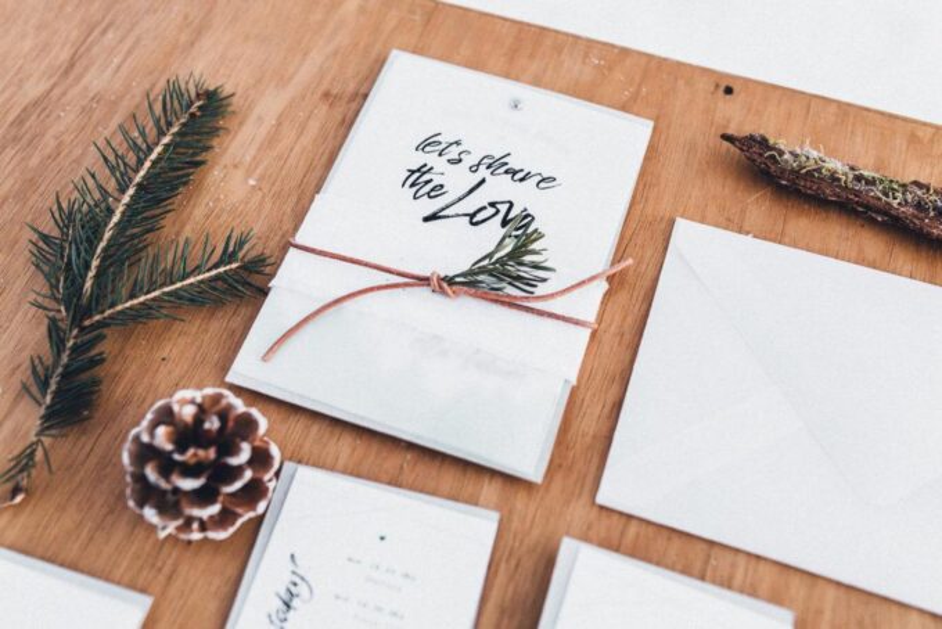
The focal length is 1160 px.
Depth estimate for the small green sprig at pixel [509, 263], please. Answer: 0.487 m
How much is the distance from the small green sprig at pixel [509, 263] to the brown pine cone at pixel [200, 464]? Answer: 0.150 m
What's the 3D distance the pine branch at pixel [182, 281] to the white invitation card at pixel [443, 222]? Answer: 0.116 m
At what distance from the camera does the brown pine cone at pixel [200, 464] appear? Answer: 0.436 m
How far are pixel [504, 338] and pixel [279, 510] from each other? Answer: 0.116 m
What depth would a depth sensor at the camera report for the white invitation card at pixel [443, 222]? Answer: 0.512 m
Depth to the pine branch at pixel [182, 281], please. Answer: 0.495 m
